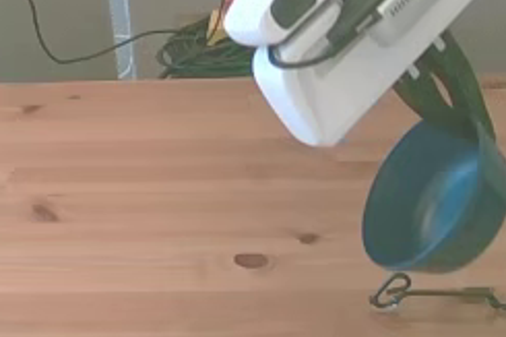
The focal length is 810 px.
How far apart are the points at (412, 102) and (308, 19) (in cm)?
11.8
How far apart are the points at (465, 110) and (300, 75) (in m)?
0.136
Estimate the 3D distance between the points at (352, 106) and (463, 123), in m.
0.093
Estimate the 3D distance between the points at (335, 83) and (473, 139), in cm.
12.1
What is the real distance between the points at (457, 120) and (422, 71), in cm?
4.6
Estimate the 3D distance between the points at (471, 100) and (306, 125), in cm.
13.2
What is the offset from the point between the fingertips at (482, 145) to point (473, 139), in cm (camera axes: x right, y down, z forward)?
-1.1, -0.4, -1.7
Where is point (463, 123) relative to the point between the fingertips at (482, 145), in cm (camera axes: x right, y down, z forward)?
-2.0, -1.6, -2.1
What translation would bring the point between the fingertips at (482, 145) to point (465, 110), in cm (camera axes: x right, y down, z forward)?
-1.8, -2.5, -1.9
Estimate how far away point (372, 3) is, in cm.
52.6
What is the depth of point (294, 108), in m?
0.510
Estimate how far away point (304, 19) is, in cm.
49.3
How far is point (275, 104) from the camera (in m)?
0.527
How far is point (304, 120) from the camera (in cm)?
51.4
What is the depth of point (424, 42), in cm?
54.0
